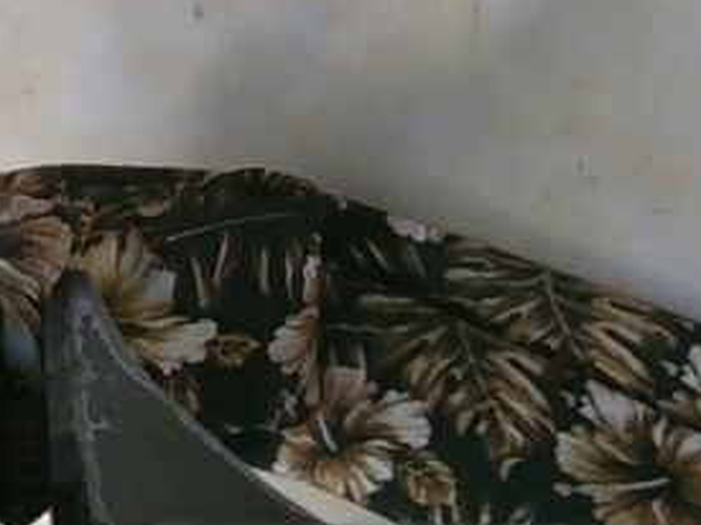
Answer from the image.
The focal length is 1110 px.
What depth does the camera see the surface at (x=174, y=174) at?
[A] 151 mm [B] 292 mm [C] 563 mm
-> A
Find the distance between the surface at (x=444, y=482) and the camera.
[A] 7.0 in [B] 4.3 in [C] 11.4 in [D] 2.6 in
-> A
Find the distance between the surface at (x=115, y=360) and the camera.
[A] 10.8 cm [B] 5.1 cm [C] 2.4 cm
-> A
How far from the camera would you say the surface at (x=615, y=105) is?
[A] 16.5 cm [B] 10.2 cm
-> A
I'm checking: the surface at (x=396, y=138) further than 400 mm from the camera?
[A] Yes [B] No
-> B
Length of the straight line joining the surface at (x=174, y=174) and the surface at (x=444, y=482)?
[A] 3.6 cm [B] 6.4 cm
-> B
